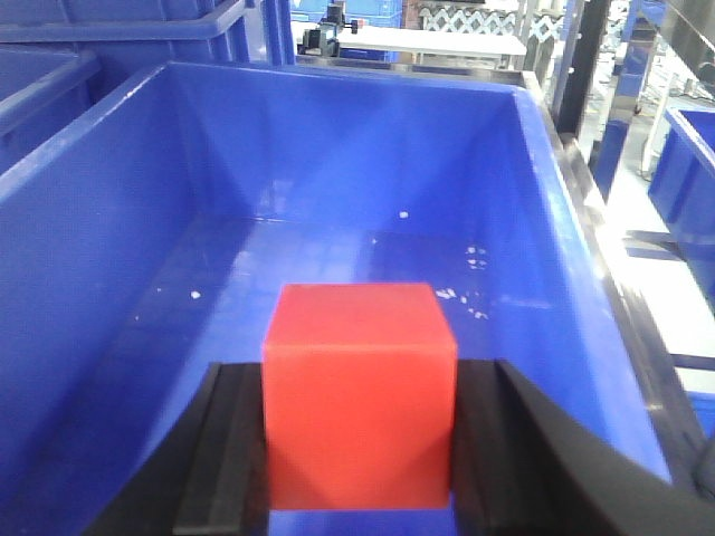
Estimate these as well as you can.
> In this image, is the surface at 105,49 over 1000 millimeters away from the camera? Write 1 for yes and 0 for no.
0
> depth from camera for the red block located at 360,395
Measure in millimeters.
99
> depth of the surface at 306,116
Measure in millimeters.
540
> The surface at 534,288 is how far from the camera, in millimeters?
351
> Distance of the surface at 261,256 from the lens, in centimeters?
56.1
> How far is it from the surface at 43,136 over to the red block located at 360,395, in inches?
18.9
